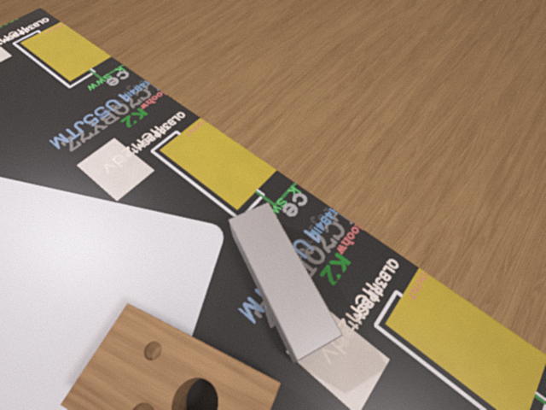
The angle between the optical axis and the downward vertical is 28 deg.
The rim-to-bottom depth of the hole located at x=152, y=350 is 0.5 cm.
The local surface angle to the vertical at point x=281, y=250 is 90 deg.
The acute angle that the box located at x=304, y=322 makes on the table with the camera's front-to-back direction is 29 deg.
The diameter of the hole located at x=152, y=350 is 1.2 cm.
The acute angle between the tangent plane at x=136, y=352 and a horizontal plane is 0 deg.
